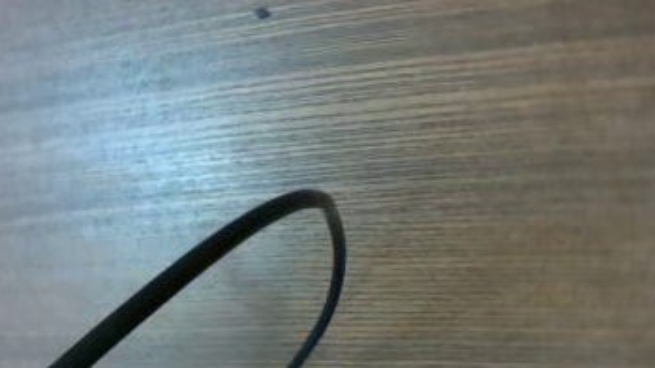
closest to lens, the point at [340, 348] or the point at [151, 183] = point at [340, 348]
dist the point at [68, 166] to the point at [340, 348] (meters) = 0.13
estimated 3D distance, the point at [179, 338] to the point at [151, 183] (meters) = 0.06
camera range to the point at [89, 327] (meters) = 0.25
closest to lens, the point at [380, 40] or the point at [68, 166] = point at [380, 40]
depth at the point at [179, 338] (meters) = 0.23
